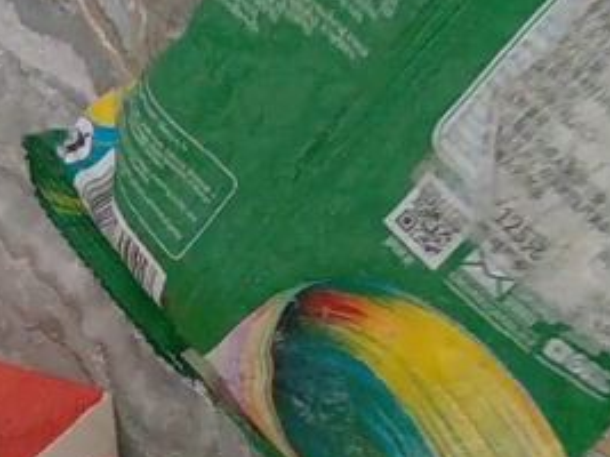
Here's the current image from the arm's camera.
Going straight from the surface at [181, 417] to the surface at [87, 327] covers 3.7 cm.
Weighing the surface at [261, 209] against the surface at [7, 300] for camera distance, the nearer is the surface at [261, 209].
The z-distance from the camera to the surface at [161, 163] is 17.0 cm.
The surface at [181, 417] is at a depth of 23.5 cm.
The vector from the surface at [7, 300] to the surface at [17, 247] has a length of 1.7 cm.
